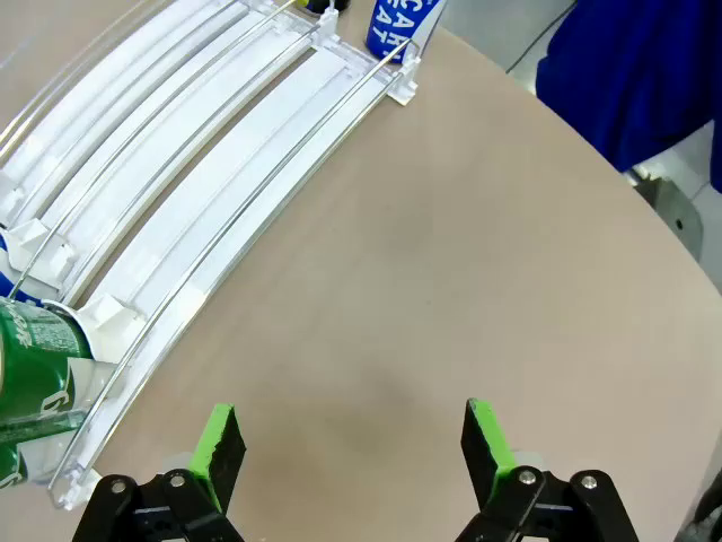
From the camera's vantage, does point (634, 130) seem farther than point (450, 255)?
Yes

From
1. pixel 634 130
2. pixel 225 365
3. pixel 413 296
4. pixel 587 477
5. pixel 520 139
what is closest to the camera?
pixel 587 477

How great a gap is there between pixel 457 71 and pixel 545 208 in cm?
13.8

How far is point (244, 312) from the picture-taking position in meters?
0.247

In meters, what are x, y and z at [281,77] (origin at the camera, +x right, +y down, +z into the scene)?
(-0.061, -0.154, 0.282)

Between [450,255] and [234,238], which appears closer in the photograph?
[234,238]

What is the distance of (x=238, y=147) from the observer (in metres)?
0.264

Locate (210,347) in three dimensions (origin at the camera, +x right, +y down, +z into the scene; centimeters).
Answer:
(-9.3, 4.1, 23.9)

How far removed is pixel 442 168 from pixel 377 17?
0.129 metres

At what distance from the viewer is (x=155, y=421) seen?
0.734ft

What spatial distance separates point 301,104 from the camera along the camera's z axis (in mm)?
278

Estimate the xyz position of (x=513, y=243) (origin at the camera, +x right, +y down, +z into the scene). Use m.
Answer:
(0.113, -0.027, 0.289)

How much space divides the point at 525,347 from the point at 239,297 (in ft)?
0.649

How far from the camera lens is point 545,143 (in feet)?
1.032

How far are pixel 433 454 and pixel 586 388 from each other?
13.3 centimetres

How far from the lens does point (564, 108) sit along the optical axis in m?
0.630

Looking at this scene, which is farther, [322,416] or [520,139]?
[520,139]

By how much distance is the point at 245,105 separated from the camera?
0.272 metres

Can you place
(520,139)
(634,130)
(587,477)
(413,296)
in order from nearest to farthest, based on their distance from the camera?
(587,477)
(413,296)
(520,139)
(634,130)

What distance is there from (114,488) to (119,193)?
0.736 ft

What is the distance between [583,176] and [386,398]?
25.2 centimetres

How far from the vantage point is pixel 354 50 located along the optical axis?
0.950 ft

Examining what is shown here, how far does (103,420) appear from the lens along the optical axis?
0.688ft
